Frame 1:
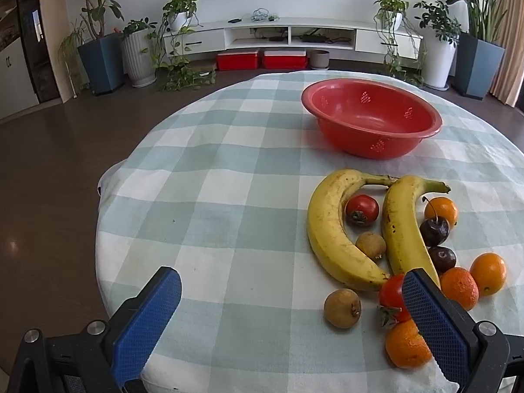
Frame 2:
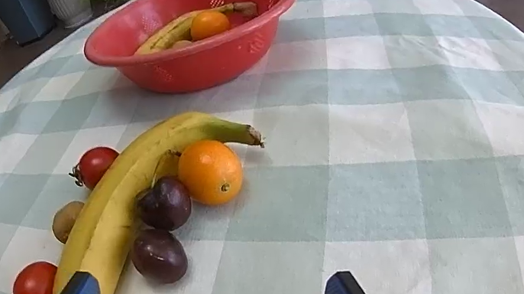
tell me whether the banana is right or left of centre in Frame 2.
Left
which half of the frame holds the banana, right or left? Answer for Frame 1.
Right
